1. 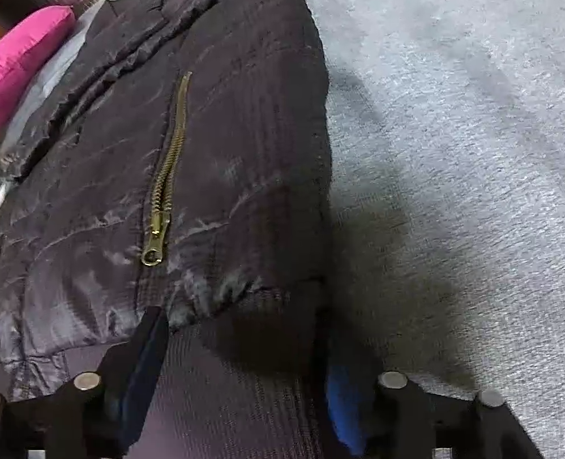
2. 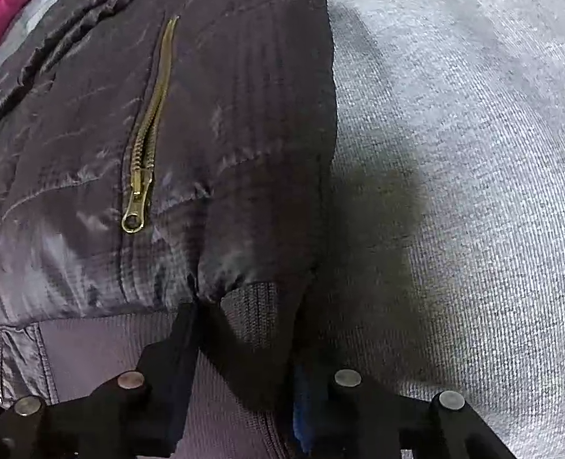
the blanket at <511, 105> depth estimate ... 5 inches
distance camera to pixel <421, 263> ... 5 inches
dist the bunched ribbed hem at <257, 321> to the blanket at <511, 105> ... 5 inches
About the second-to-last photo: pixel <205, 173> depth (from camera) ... 6 inches
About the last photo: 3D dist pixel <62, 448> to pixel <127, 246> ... 3 inches
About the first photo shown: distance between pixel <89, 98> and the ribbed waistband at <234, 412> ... 14 inches
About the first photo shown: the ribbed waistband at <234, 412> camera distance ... 4 inches
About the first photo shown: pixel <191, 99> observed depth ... 8 inches
